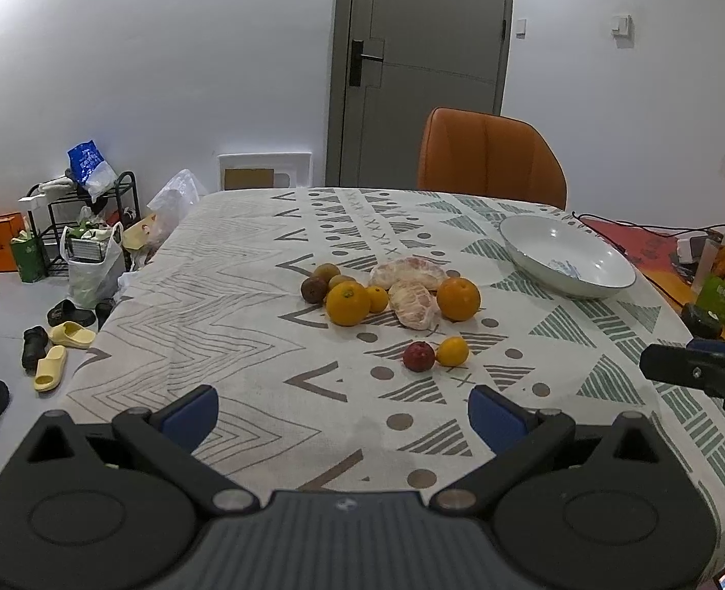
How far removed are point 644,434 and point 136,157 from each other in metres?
2.084

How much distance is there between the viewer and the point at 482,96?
5.624ft

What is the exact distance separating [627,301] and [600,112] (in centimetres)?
105.0

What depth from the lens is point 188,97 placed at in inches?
59.24

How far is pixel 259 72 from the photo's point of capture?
4.961 ft

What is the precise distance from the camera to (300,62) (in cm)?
151.9

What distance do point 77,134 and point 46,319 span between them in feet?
3.183

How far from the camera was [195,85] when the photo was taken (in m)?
1.482

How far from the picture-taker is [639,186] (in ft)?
3.121

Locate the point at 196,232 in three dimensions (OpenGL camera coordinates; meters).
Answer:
(-0.226, 0.086, -0.480)

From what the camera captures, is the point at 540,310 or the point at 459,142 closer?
the point at 540,310

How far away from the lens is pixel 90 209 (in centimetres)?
152.4

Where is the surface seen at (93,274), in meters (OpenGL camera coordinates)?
(-1.193, 0.093, -1.388)

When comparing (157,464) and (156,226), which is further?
(156,226)

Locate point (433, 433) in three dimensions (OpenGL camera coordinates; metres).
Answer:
(0.048, -0.093, -0.241)

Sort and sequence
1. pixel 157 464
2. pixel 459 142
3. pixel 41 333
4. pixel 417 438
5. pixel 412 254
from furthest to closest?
1. pixel 41 333
2. pixel 459 142
3. pixel 412 254
4. pixel 417 438
5. pixel 157 464

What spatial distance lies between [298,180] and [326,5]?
894 mm

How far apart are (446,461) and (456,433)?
0.081 ft

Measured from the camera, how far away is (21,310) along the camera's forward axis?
4.456 ft

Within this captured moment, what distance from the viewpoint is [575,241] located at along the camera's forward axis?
20.38 inches

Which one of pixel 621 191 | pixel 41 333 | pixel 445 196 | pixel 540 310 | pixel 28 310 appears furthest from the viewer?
pixel 28 310

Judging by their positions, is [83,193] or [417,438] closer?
[417,438]

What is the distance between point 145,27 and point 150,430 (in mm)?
2011
